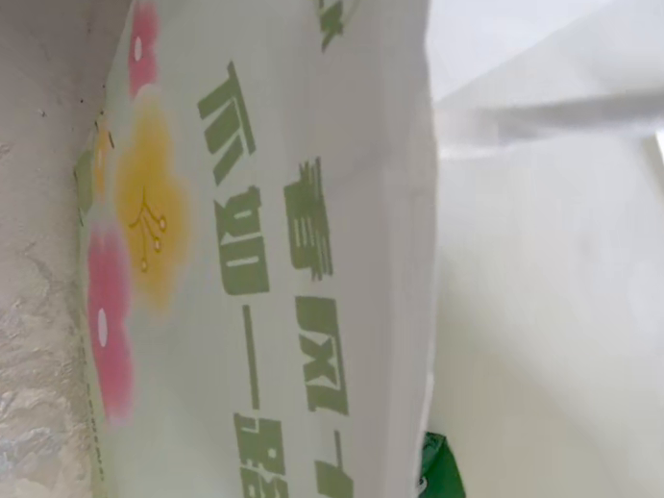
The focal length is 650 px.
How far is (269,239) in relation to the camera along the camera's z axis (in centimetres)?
10.7

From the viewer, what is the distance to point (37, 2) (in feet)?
1.06

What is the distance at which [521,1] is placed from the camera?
0.16 m

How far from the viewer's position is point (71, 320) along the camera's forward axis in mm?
300

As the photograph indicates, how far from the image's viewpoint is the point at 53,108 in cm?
31.6

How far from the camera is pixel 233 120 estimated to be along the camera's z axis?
0.394 ft

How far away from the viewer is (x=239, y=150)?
118 mm

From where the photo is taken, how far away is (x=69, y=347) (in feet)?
0.97
